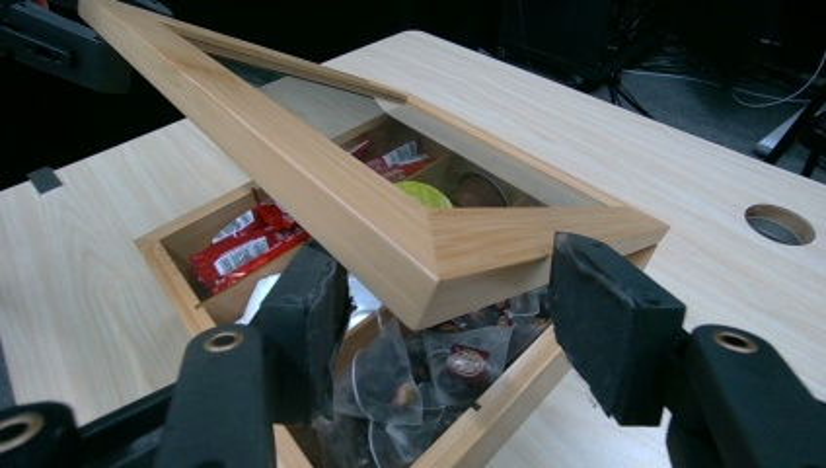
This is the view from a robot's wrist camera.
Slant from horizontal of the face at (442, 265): 29 deg
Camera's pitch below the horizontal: 46 deg
